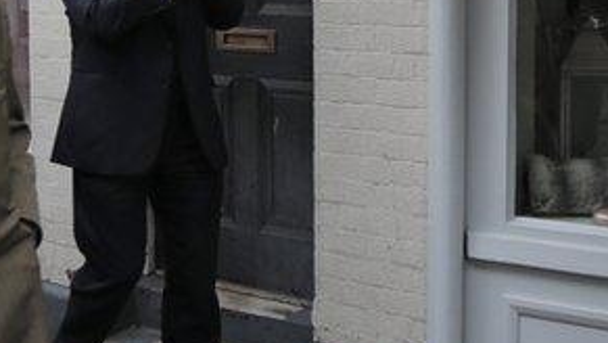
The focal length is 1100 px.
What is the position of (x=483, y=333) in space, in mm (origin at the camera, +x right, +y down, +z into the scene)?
(594, 534, 3625)

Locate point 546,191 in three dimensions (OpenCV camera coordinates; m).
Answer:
(0.81, 0.07, 3.64)

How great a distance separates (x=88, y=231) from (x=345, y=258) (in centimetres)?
91

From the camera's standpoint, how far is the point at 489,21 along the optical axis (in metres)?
3.50

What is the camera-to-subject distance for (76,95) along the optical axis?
368cm

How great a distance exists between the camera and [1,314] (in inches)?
89.7

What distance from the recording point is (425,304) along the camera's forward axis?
3759mm

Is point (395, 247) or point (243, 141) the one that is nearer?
point (395, 247)

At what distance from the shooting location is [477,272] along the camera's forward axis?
361cm

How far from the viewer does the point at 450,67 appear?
3.47m

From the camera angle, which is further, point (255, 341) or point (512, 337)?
point (255, 341)

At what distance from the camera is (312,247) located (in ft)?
14.4

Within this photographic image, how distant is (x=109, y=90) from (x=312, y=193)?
1076mm

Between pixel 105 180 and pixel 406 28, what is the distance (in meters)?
1.13

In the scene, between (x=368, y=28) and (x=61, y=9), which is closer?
(x=368, y=28)

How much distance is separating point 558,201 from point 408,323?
668 mm

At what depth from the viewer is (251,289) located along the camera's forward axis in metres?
4.62

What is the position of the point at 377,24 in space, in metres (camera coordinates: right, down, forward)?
(0.25, -0.50, 3.74)

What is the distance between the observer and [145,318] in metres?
4.74

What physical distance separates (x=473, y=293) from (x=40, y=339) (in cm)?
168

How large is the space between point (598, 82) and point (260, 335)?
168cm
